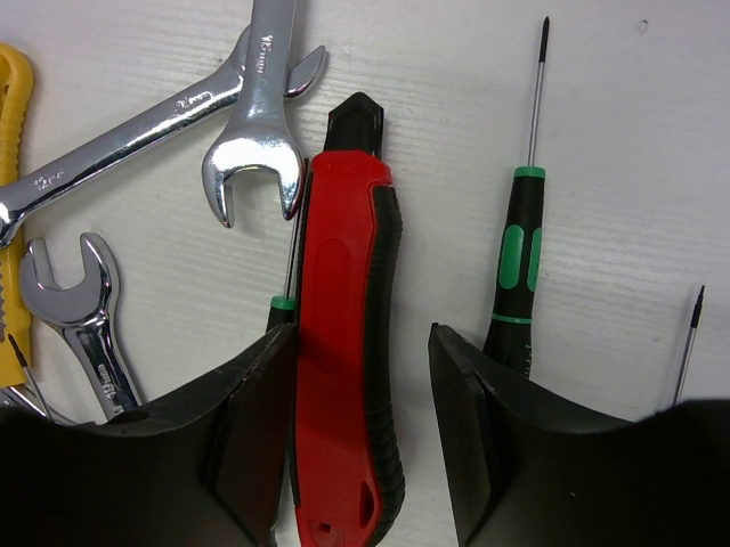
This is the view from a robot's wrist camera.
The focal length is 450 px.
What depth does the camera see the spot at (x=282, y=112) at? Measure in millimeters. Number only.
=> 149
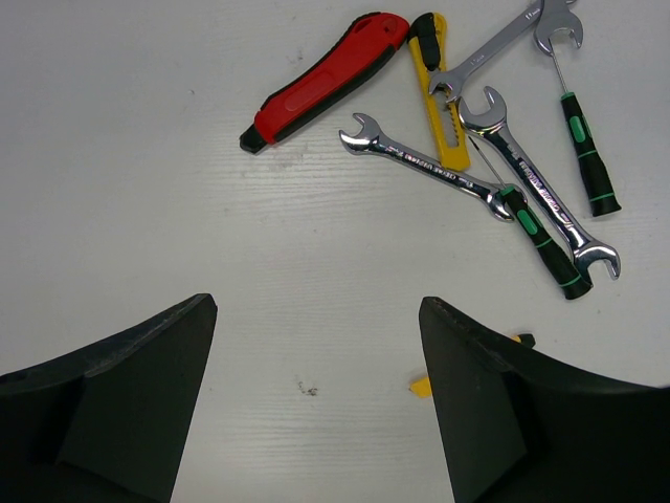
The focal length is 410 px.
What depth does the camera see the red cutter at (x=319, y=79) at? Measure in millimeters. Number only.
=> 315
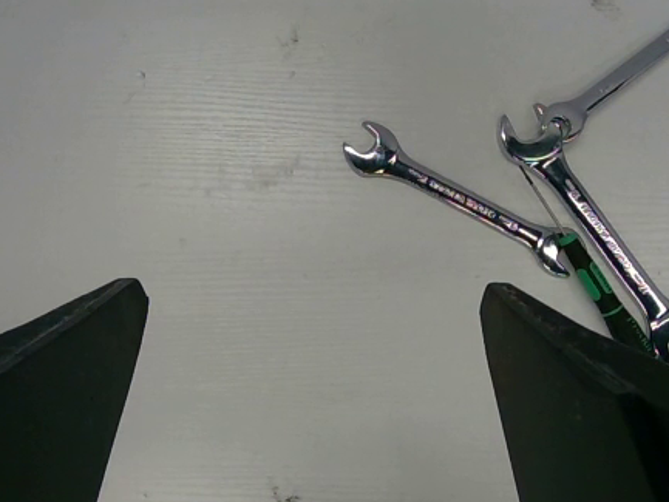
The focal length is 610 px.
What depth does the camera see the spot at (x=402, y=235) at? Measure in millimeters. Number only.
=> 359
